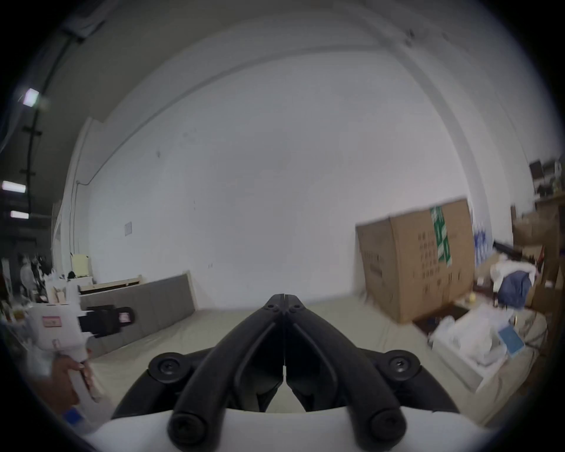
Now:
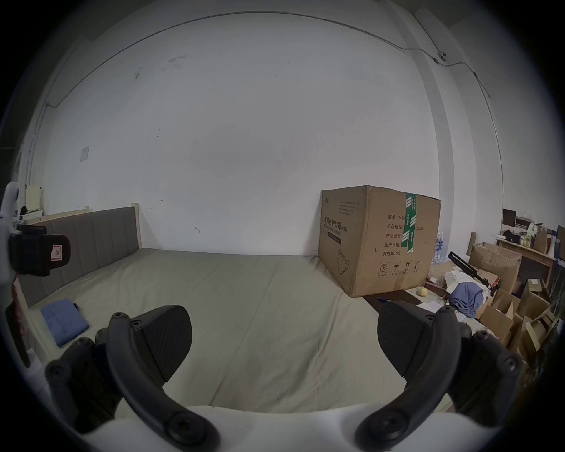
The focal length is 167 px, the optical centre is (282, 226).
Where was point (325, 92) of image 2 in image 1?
[329, 130]
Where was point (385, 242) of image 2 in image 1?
[421, 264]
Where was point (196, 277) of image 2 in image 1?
hidden
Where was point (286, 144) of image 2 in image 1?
[310, 192]
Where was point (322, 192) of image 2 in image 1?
[356, 227]
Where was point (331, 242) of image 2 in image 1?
[374, 276]
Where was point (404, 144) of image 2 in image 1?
[418, 150]
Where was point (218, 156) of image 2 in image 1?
[253, 218]
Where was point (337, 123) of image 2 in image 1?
[350, 156]
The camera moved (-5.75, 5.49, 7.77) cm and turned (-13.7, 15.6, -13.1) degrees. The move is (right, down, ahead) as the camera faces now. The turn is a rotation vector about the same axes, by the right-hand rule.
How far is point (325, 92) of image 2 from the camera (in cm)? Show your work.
In image 1: (329, 130)
Lens distortion: too large to triangulate
Depth ≈ 106.0 cm
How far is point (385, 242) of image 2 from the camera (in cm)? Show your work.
In image 1: (421, 264)
Lens distortion: too large to triangulate
Depth ≈ 64.0 cm
